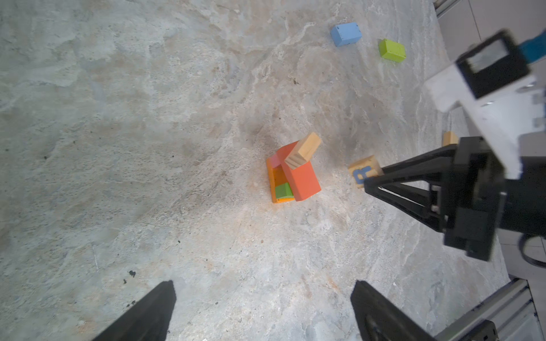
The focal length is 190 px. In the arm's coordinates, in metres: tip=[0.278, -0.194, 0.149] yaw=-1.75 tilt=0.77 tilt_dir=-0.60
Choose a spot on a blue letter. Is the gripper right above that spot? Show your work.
Blue letter: at (361, 173)
Going straight down, the gripper lands at: (216, 254)
Gap right in the image ≈ 0.158 m
Gap up in the image ≈ 0.090 m
Image right, in the arm's axes = (cos(yaw), sin(yaw)) = (cos(-1.75), sin(-1.75)) = (-0.178, -0.984)
Image up, in the arm's axes = (-sin(yaw), cos(yaw)) = (0.984, -0.178)
Move = gap right · image right + gap up · image up = 0.158 · (-0.178, -0.984) + 0.090 · (0.984, -0.178) = (0.060, -0.171) m
Goal = tip + move = (0.278, -0.194) + (0.060, -0.171) = (0.338, -0.365) m
Distance to move = √(0.060² + (-0.171)²) = 0.181 m
Lined up (within 0.02 m)? 0.181 ≥ 0.02, so no
